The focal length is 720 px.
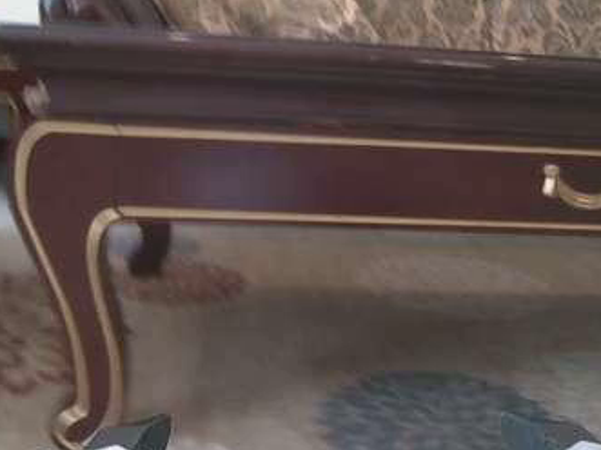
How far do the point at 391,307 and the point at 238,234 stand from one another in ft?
1.941

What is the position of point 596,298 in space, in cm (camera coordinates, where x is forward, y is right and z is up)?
(159.4, 66.3, -16.5)

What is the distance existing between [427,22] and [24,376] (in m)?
1.926

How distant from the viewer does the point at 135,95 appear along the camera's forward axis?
779 mm

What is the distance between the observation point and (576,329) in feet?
4.588

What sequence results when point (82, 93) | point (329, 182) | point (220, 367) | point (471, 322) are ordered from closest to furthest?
1. point (82, 93)
2. point (329, 182)
3. point (220, 367)
4. point (471, 322)

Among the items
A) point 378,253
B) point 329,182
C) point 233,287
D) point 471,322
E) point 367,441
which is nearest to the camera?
point 329,182

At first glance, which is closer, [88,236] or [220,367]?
[88,236]

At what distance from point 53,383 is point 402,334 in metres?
0.621

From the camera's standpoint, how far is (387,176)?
2.743 ft

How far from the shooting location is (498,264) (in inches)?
71.23

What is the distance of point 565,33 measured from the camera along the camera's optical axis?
255.1 cm

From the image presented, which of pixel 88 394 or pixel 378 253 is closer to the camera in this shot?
pixel 88 394

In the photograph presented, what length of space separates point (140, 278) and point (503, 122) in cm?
95.0

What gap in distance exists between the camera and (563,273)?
5.808 ft

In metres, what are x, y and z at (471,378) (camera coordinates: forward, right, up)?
(1.161, 0.280, -0.252)

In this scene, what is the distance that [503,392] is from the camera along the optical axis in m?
1.116

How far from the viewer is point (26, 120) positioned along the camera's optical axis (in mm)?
775

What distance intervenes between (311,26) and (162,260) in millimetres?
995

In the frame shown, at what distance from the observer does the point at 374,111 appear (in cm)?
81.2

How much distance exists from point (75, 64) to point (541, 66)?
494 mm

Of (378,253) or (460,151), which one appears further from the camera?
(378,253)

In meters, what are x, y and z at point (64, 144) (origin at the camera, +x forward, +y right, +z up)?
(0.787, -0.257, 0.088)
